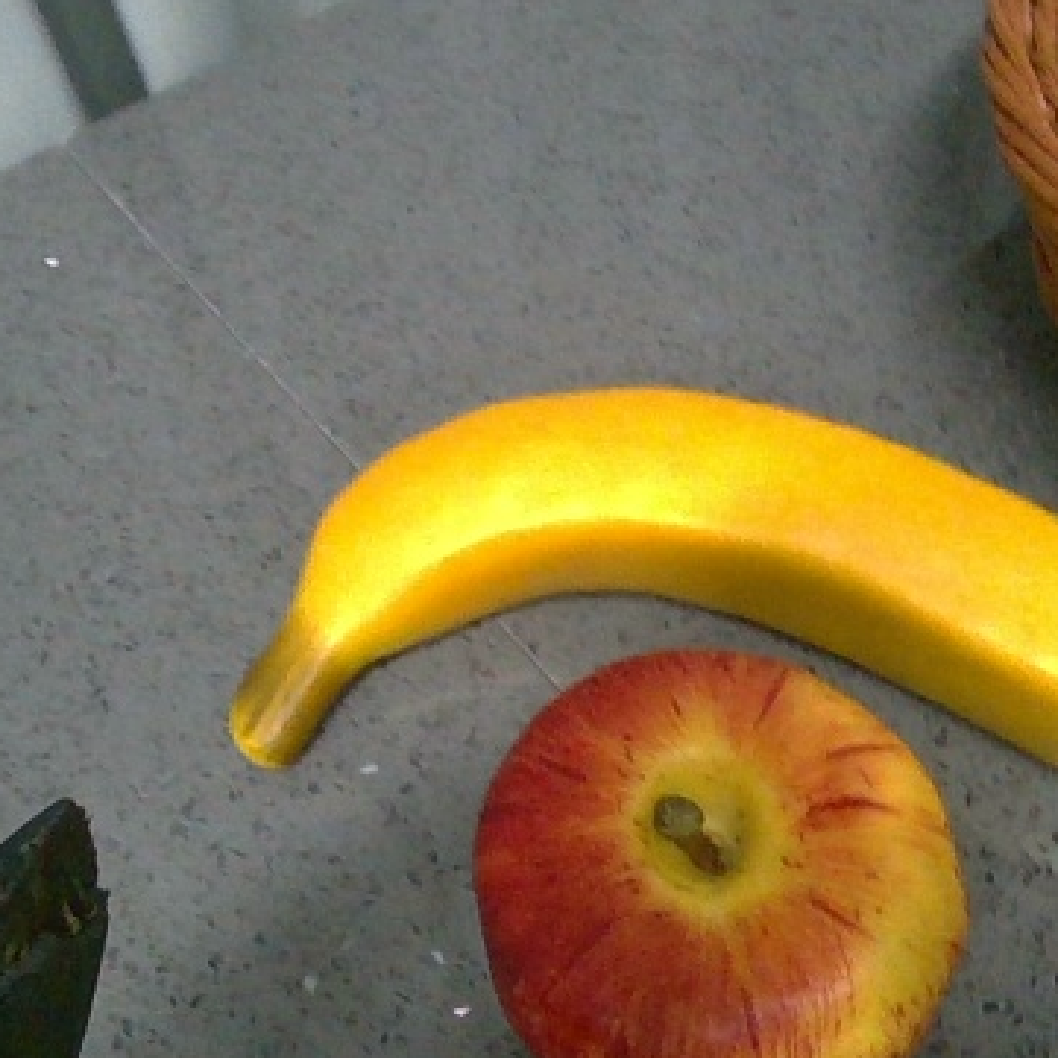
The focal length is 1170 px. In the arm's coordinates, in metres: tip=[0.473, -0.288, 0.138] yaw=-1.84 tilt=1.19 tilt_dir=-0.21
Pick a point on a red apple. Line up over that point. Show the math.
Red apple: pixel (719, 898)
Going straight down, the gripper lands at: (571, 1012)
Gap right in the picture ≈ 0.019 m
Gap up in the picture ≈ 0.014 m
Picture right, in the arm's axes = (cos(yaw), sin(yaw)) = (cos(-1.84), sin(-1.84)) = (-0.266, -0.964)
Picture up, in the arm's axes = (-sin(yaw), cos(yaw)) = (0.964, -0.266)
Move = gap right · picture right + gap up · picture up = 0.019 · (-0.266, -0.964) + 0.014 · (0.964, -0.266) = (0.008, -0.022) m
Target = tip + move = (0.473, -0.288) + (0.008, -0.022) = (0.481, -0.310) m
Distance to move = √(0.008² + (-0.022)²) = 0.023 m
Already lined up (within 0.02 m)? 0.023 ≥ 0.02, so no
